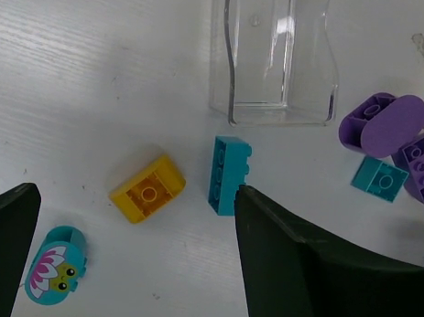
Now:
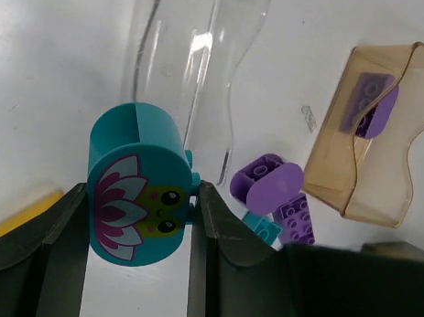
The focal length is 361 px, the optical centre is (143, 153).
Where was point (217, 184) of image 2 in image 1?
[324, 132]
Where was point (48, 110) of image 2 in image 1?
[145, 77]
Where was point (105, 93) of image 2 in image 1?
[197, 53]
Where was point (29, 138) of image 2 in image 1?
[131, 106]
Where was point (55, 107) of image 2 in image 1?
[151, 73]
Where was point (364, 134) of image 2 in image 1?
out of view
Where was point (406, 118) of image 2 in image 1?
out of view
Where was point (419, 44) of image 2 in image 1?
out of view
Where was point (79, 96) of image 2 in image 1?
[172, 59]
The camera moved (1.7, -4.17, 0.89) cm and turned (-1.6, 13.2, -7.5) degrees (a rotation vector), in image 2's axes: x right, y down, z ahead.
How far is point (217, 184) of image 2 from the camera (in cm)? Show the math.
In image 1: (324, 132)
Lens distortion: small
Corrected for the turn = (324, 132) rotated by (1.6, -13.2, 7.5) degrees = (231, 141)
Disparity in y = 141 - 184 = -43 px
Pixels from centre = 141 - 153 = -12 px
Depth = (focal length * move down - pixels from centre * move ahead) / disparity = (361 * (-4.17) - (-12) * 0.89) / (-43) = (-1505.37 - (-10.68)) / (-43) = -1494.69 / (-43) = 34.8 cm
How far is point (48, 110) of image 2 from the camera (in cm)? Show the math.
In image 1: (145, 77)
Lens distortion: small
Corrected for the turn = (145, 77) rotated by (1.6, -13.2, 7.5) degrees = (71, 60)
Disparity in y = 60 - 110 = -50 px
Pixels from centre = 60 - 153 = -93 px
Depth = (focal length * move down - pixels from centre * move ahead) / disparity = (361 * (-4.17) - (-93) * 0.89) / (-50) = (-1505.37 - (-82.77)) / (-50) = -1422.6 / (-50) = 28.5 cm
